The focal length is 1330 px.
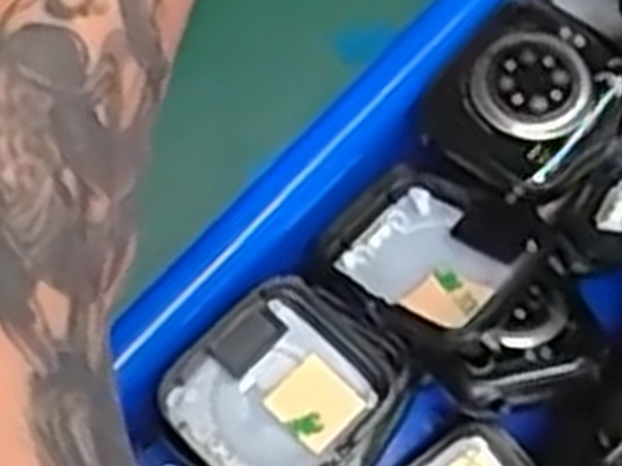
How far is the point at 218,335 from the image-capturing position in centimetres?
27.4

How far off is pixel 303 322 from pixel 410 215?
3.8cm

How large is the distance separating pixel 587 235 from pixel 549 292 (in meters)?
0.017

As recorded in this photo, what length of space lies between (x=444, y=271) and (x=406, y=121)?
0.033 metres

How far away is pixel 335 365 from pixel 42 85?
0.330 feet

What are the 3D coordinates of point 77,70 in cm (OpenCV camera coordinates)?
(-3.8, -2.6, 21.3)

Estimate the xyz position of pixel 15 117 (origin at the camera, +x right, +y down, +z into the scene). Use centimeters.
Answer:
(-4.6, -1.8, 20.1)

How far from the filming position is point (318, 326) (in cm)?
27.8

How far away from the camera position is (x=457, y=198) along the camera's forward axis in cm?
29.4

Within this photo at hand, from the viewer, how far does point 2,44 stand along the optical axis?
20.6 centimetres

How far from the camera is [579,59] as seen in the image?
0.291 m

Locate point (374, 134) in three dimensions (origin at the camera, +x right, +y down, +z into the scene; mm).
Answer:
(14, -22, 290)

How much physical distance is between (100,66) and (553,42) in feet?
0.382

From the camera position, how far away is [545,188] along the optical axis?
285 millimetres

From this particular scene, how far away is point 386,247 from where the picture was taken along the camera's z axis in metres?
0.294

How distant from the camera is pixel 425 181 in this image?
297 millimetres

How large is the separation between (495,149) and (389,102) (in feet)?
0.082

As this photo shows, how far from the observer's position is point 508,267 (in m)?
0.285
